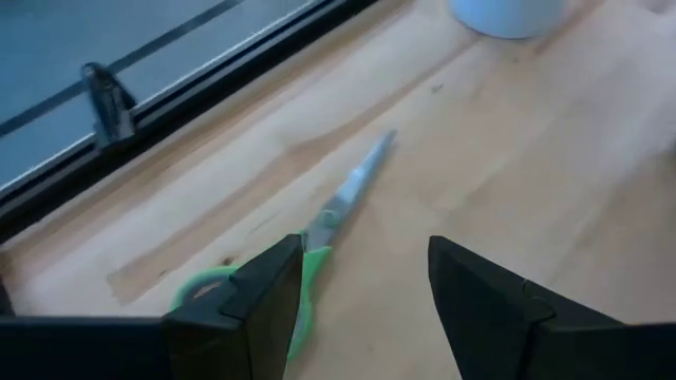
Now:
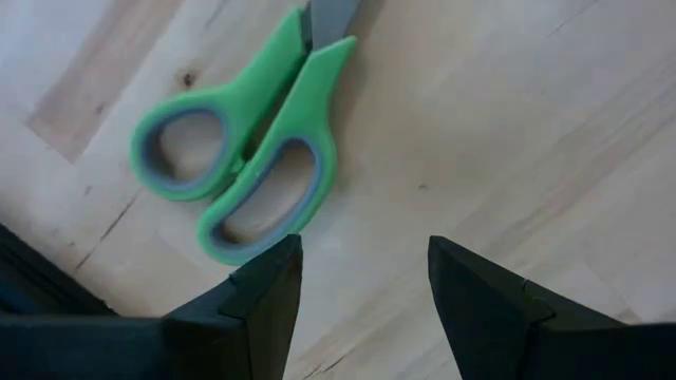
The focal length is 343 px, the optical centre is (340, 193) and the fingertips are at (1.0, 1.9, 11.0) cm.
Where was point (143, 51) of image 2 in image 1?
[206, 242]
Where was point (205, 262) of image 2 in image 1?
out of view
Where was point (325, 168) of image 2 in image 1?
[305, 319]
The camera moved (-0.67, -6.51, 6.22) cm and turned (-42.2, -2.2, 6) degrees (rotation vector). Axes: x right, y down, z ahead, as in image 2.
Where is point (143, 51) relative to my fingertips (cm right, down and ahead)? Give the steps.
Same point in image 1: (206, 242)
Lens distortion: small
Corrected for the turn = (206, 242) rotated by (42.2, 2.2, -6) degrees = (191, -19)
Shift in y = -19 - 51 = -70 px
Pixels from centre = -19 - 193 = -212 px
Depth = (focal length * move down - pixels from centre * move ahead) / shift = (343 * (-6.51) - (-212) * 6.22) / (-70) = (-2232.93 - (-1318.64)) / (-70) = -914.29 / (-70) = 13.1 cm
Right of the camera ~ -7.7 cm
Down from the camera ~ -5.5 cm
Offset = (right, down, depth) - fingertips = (-7.7, -5.5, 13.1) - (1.0, 1.9, 11.0) = (-8.7, -7.4, 2.1) cm
Would closing now pinch that exact spot? no
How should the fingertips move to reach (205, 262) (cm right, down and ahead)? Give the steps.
Same point in image 1: out of view, so can't triangulate
Depth by eye ~ 16.3 cm
Right of the camera = (x - centre x) * depth / focal length = (205 - 340) * 16.3 / 343 = -6.4 cm
Down from the camera = (y - centre y) * depth / focal length = (262 - 193) * 16.3 / 343 = 3.3 cm
Offset = (right, down, depth) - fingertips = (-6.4, 3.3, 16.3) - (1.0, 1.9, 11.0) = (-7.4, 1.4, 5.3) cm
Would closing now pinch that exact spot? no
